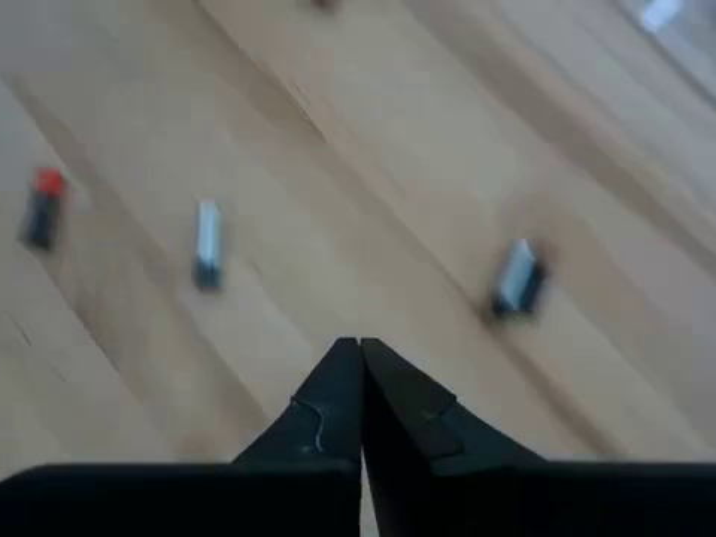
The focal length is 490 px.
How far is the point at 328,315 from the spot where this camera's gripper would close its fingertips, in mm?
171

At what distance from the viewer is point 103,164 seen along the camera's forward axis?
0.288 m

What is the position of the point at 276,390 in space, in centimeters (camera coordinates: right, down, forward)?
(-4.6, 6.8, 26.6)

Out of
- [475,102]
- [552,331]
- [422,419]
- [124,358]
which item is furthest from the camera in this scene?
[475,102]

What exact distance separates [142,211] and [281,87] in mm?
120

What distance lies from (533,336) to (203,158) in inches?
8.84

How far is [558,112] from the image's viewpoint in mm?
329

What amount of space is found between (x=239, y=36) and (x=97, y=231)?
0.525 feet

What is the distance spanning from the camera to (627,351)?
0.961ft

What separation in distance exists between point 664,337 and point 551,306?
6.8 cm

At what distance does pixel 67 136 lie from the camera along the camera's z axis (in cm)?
29.0

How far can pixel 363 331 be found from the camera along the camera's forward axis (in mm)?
280

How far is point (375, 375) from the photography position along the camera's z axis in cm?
8.5

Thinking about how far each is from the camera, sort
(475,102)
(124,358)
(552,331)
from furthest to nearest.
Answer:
(475,102)
(552,331)
(124,358)

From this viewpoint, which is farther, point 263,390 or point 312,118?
point 312,118

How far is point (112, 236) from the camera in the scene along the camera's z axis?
278 mm

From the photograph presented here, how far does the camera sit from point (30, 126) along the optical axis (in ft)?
0.951

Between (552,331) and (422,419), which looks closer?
(422,419)

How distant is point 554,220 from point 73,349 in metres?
0.294

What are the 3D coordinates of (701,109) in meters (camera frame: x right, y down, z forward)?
(0.225, -0.105, 0.340)

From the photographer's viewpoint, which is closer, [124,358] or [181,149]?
[124,358]

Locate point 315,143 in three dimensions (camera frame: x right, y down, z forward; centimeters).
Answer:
(-2.8, -7.9, 30.6)

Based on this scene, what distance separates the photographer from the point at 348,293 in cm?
28.4

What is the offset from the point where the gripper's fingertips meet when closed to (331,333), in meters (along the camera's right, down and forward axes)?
(-0.016, 0.018, 0.168)

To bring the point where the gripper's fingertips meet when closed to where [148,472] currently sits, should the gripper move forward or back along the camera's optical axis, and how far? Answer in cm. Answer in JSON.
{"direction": "back", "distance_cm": 7.5}

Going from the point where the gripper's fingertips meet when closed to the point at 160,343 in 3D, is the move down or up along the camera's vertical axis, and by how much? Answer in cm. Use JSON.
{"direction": "down", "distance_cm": 2.3}
